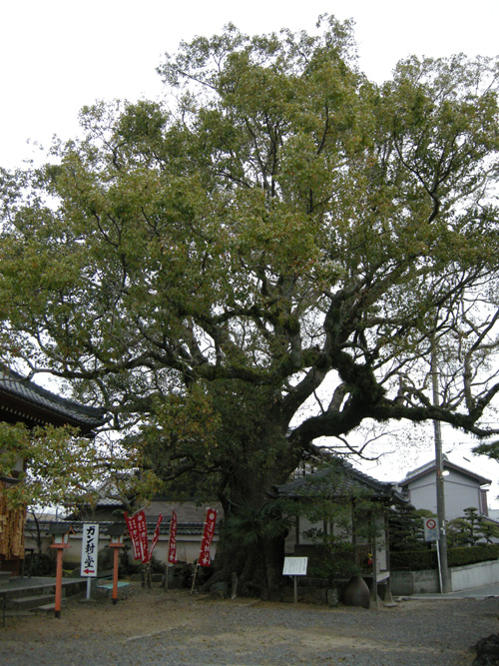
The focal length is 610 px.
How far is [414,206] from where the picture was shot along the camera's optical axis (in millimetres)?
13398

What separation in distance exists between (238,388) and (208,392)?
3.28ft

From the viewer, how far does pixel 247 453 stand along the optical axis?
1513 cm

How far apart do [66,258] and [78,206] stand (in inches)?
46.2

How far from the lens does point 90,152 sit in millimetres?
15305

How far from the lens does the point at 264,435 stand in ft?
51.1

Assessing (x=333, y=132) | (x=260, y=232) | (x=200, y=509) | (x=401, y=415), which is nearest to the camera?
(x=260, y=232)

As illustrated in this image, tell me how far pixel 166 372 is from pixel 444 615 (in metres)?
8.63

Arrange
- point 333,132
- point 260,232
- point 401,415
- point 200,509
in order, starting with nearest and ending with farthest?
point 260,232 < point 333,132 < point 401,415 < point 200,509

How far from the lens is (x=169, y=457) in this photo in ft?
45.2

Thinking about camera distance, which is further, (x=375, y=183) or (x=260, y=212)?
(x=375, y=183)

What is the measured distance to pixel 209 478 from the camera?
17.0 meters

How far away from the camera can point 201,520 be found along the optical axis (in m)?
27.6

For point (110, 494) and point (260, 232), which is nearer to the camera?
point (260, 232)

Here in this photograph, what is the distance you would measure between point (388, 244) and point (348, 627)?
750 centimetres

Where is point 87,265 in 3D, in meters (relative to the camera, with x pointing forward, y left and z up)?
(12.19, 3.23, 1.35)

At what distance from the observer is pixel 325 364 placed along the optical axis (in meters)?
14.3

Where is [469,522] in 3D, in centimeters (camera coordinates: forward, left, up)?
(2730, -981, -845)

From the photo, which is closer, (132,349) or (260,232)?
(260,232)

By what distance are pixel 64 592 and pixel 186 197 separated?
10521 mm

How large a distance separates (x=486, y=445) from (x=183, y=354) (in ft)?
38.0

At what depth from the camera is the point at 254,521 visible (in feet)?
50.5

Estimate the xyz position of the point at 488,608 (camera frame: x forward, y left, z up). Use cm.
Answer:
(1491, -582, -671)
